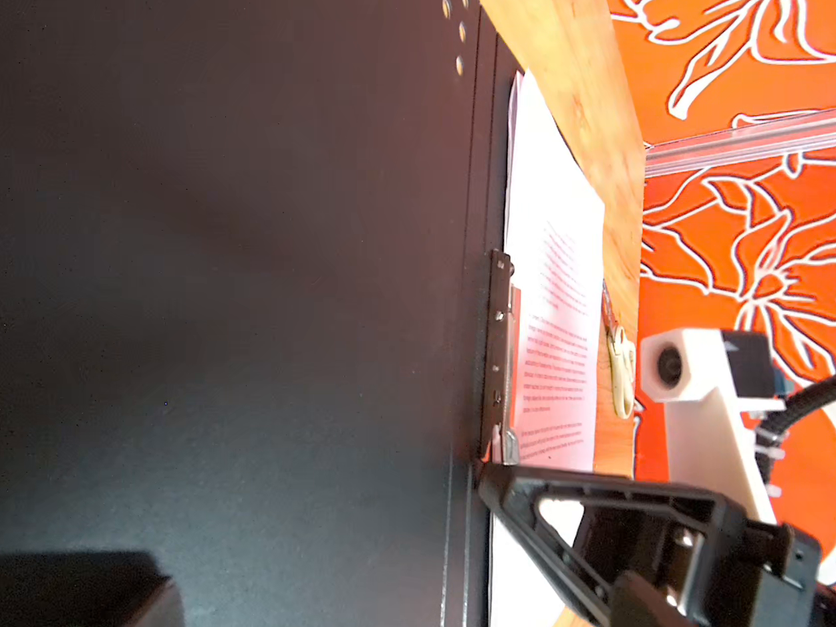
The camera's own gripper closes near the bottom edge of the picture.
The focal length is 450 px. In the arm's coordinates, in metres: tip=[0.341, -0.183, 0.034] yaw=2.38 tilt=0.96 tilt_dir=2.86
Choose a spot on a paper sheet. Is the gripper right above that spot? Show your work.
Paper sheet: at (554, 224)
Where the gripper would land: (272, 548)
Offset right in the picture ≈ 0.242 m
Offset up in the picture ≈ 0.108 m
Picture right, in the arm's axes = (cos(yaw), sin(yaw)) = (cos(2.38), sin(2.38)) = (-0.724, 0.690)
Picture up, in the arm's axes = (-sin(yaw), cos(yaw)) = (-0.690, -0.724)
Move = offset right * picture right + offset up * picture up = 0.242 * (-0.724, 0.690) + 0.108 * (-0.690, -0.724) = (-0.250, 0.089) m
New position = tip + move = (0.341, -0.183) + (-0.250, 0.089) = (0.091, -0.094) m
Length of the move = sqrt((-0.250)^2 + 0.089^2) = 0.265 m
Lined up (within 0.02 m)? 0.265 >= 0.02, so no
